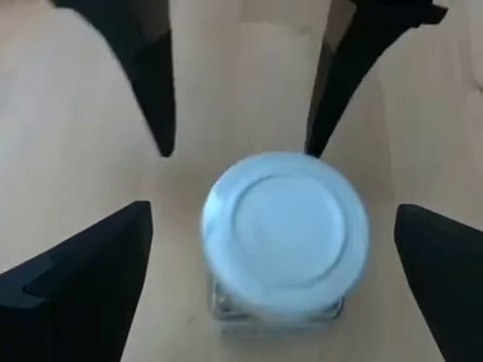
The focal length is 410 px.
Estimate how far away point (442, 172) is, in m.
0.236
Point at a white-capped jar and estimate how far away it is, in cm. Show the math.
Pixel: (286, 227)
Endpoints: (204, 247), (367, 233)
Size in the image = √((367 − 204)² + (247 − 233)²) = 164 px
Actual size ≈ 4.4 cm
Depth = focal length × actual size ÷ size in the image = 410 × 4.4 ÷ 164 = 11.0 cm
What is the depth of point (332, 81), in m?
0.155
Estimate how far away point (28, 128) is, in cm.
24.6
